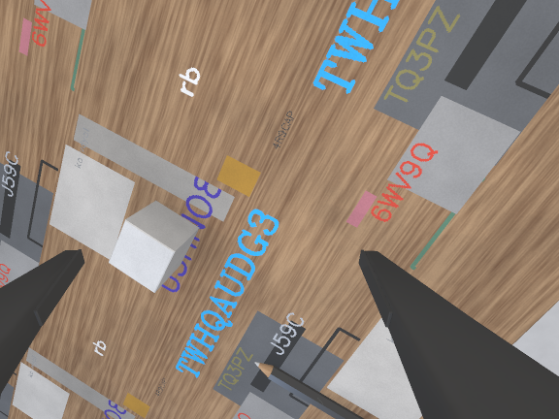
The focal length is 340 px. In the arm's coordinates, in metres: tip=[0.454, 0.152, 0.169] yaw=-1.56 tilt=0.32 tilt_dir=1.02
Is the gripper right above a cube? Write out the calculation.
Cube: pixel (152, 244)
Spot straight below the gripper: (274, 183)
Gap right in the picture ≈ -0.057 m
Gap up in the picture ≈ -0.029 m
Picture right, in the arm's axes = (cos(yaw), sin(yaw)) = (cos(-1.56), sin(-1.56)) = (0.011, -1.000)
Picture up, in the arm's axes = (-sin(yaw), cos(yaw)) = (1.000, 0.011)
Move = gap right × picture right + gap up × picture up = -0.057 × (0.011, -1.000) + (-0.029) × (1.000, 0.011) = (-0.030, 0.057) m
Goal = tip + move = (0.454, 0.152) + (-0.030, 0.057) = (0.424, 0.209) m
Distance to move = √((-0.030)² + 0.057²) = 0.064 m
Lined up (within 0.02 m)? 0.064 ≥ 0.02, so no
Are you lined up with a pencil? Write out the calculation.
Pencil: pixel (307, 393)
Spot straight below the gripper: (274, 183)
Gap right in the picture ≈ 0.025 m
Gap up in the picture ≈ -0.132 m
Picture right, in the arm's axes = (cos(yaw), sin(yaw)) = (cos(-1.56), sin(-1.56)) = (0.011, -1.000)
Picture up, in the arm's axes = (-sin(yaw), cos(yaw)) = (1.000, 0.011)
Move = gap right × picture right + gap up × picture up = 0.025 × (0.011, -1.000) + (-0.132) × (1.000, 0.011) = (-0.132, -0.026) m
Goal = tip + move = (0.454, 0.152) + (-0.132, -0.026) = (0.322, 0.126) m
Distance to move = √((-0.132)² + (-0.026)²) = 0.135 m
Lined up (within 0.02 m)? 0.135 ≥ 0.02, so no
